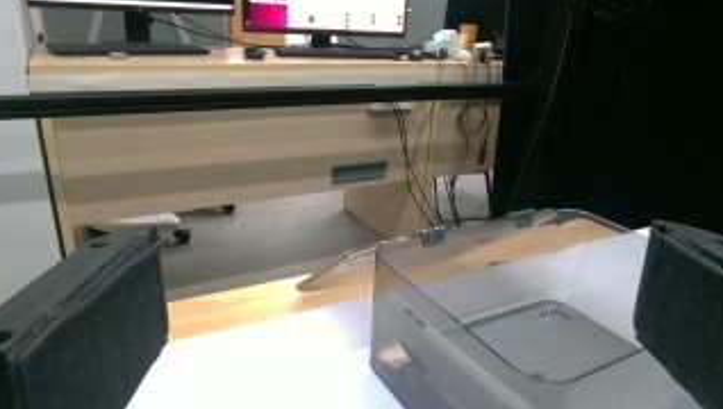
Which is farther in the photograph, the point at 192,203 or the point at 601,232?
the point at 192,203

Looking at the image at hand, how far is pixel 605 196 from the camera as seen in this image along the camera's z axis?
1.610m

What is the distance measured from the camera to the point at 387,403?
35.2cm

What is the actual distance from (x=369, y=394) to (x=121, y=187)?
3.928 ft

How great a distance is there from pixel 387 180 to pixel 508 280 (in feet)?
4.259

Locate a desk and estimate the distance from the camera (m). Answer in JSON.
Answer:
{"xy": [242, 130], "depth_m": 1.433}

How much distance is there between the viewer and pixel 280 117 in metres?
1.467

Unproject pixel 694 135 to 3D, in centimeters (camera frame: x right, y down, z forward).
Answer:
(89.6, -18.6, 134.7)

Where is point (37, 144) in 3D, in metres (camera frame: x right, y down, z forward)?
(-0.785, -0.146, 1.170)

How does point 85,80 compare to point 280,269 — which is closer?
point 85,80

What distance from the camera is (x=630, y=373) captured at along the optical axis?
27.3 centimetres

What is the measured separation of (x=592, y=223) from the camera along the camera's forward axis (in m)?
0.453

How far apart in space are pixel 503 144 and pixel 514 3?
0.405m

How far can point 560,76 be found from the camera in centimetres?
144.1

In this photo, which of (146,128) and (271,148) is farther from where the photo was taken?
(271,148)

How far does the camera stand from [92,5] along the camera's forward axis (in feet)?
4.855

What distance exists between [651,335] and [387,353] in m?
0.282

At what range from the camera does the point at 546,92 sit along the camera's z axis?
1.464 m
